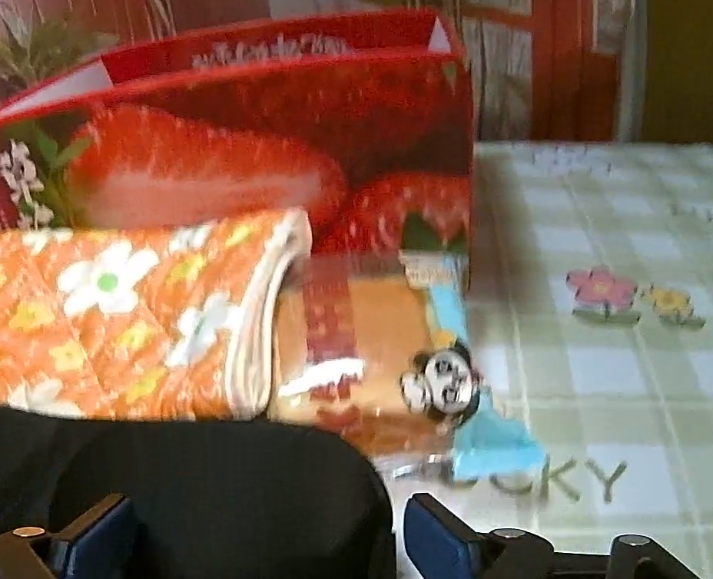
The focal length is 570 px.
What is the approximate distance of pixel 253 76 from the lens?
0.25m

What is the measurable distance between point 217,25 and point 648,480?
611 millimetres

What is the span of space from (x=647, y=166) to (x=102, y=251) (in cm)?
45.8

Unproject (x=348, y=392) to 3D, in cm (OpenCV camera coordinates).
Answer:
(-0.3, 3.5, 19.4)

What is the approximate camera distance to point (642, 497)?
194mm

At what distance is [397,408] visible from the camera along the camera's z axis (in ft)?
0.62

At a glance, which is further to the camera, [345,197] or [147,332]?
[345,197]

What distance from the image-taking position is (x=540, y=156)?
0.50 metres

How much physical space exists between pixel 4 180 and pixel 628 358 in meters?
0.36

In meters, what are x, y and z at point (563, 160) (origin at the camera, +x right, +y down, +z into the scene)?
(0.187, -0.118, 0.488)

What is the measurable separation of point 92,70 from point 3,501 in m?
0.44

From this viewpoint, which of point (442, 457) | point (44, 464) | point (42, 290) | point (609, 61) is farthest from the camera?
point (609, 61)

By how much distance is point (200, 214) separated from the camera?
0.30 metres

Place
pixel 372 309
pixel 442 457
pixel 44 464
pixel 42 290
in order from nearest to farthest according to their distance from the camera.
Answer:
1. pixel 44 464
2. pixel 442 457
3. pixel 372 309
4. pixel 42 290

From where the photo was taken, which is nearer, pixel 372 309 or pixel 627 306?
pixel 372 309

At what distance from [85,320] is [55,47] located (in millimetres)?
567

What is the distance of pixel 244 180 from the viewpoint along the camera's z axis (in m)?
0.28

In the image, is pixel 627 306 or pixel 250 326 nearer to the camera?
pixel 250 326

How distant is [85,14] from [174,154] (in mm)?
476

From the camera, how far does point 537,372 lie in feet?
0.85

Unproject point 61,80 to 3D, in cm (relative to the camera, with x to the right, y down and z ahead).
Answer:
(-23.7, -18.5, 41.7)

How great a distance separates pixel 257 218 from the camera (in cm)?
27.2

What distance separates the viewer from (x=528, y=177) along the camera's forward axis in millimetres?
453
